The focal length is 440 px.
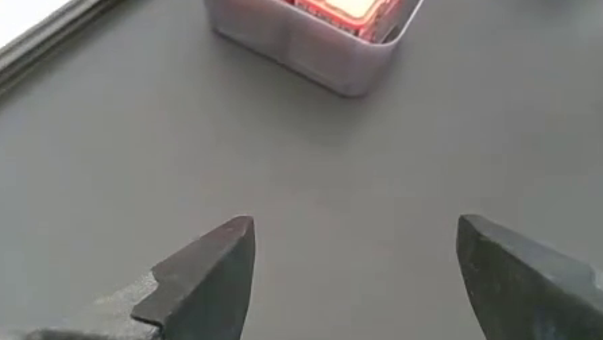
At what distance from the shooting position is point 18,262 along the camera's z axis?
316mm

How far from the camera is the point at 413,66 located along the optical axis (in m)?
0.442

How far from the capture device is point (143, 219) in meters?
0.340

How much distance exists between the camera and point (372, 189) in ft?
1.225

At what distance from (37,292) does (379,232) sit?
0.837 feet

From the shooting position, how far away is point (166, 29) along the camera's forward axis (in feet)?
1.406

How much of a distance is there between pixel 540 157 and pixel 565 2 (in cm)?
24.1

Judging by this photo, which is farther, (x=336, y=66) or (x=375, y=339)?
(x=336, y=66)

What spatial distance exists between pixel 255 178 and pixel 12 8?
1.572 metres

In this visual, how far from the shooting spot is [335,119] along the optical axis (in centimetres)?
40.2

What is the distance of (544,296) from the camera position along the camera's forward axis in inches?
2.71

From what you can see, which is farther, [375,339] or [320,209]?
[320,209]

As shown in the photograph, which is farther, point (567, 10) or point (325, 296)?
point (567, 10)

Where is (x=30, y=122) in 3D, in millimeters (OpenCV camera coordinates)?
(-226, -40, 367)

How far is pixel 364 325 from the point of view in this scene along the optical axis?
0.321 meters

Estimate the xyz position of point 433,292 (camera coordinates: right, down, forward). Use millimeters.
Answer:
(103, 95, 339)

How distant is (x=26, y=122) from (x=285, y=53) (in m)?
0.228
